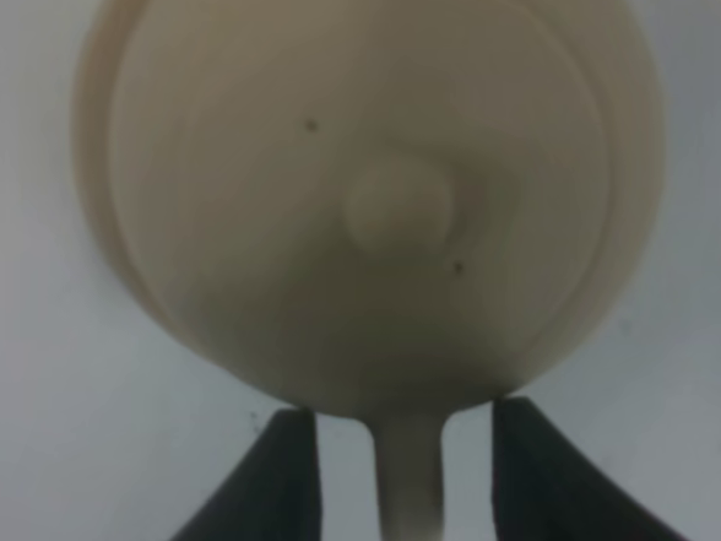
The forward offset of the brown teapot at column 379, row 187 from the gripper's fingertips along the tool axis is 1.1 in.
